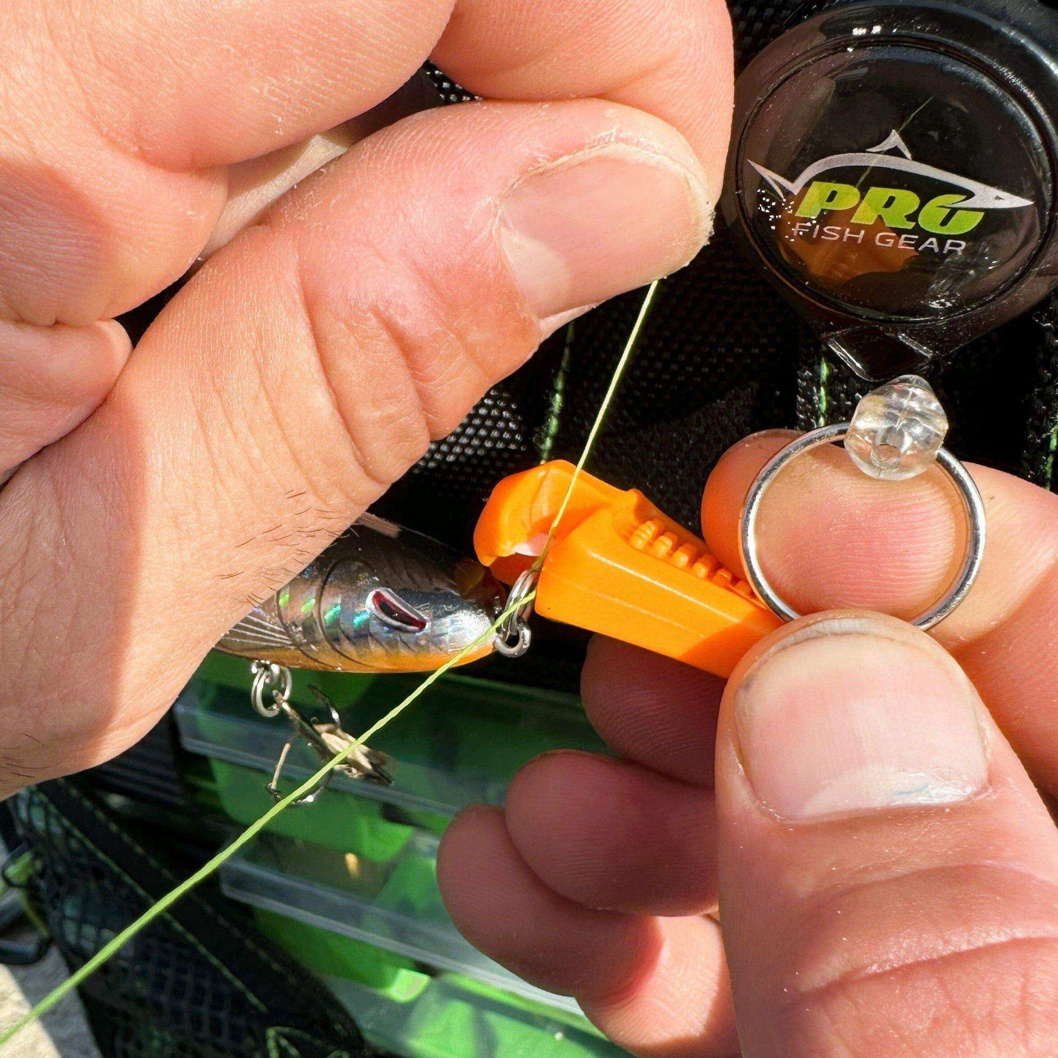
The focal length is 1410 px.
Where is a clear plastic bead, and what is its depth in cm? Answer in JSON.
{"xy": [897, 430], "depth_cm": 11.1}
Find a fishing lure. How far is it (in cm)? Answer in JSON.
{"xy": [373, 607], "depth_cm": 13.7}
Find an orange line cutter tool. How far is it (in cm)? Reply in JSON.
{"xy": [620, 567], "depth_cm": 11.7}
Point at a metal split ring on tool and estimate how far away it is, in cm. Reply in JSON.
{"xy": [829, 439], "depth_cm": 11.7}
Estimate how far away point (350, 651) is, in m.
0.140
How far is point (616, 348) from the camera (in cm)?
13.5
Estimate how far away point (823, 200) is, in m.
0.115
